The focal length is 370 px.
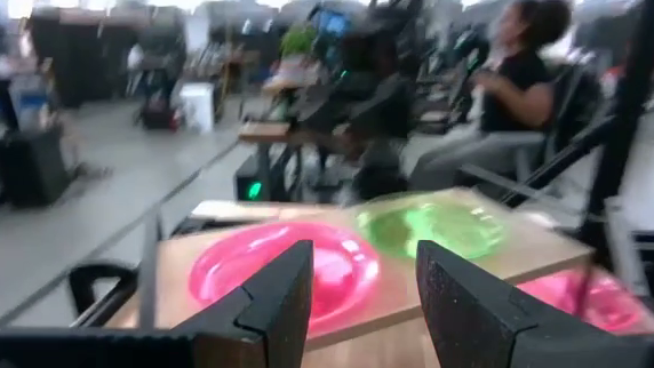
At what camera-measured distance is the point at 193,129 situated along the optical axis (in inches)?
208.24

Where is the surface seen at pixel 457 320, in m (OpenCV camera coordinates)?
(0.028, 0.029, 0.076)

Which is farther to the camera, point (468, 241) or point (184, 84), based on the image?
point (184, 84)

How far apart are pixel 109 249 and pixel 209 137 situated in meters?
2.922

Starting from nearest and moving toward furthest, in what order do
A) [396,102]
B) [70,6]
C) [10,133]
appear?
[396,102] < [10,133] < [70,6]

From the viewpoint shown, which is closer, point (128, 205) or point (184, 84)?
point (128, 205)

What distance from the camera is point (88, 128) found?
5.204 meters

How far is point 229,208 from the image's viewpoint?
2.692ft

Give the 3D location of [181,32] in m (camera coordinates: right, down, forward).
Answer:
(-2.000, -2.080, 5.150)

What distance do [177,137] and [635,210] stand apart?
4.935 metres

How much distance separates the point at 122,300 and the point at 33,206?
309.7 centimetres

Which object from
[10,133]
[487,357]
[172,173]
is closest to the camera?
[487,357]

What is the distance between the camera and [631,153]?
22.11 inches

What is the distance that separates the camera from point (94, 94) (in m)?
5.345

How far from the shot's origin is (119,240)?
243.6cm

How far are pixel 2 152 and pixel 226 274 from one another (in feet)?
10.994

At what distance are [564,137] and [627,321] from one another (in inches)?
63.79

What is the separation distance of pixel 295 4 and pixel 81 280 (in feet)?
17.116

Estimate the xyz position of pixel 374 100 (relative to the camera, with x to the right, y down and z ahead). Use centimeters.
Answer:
(4.5, -7.9, 34.8)

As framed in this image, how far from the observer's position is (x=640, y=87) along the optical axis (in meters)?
0.522

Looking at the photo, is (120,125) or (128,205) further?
(120,125)

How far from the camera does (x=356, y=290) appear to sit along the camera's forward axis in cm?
29.9

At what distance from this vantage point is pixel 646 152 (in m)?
3.891
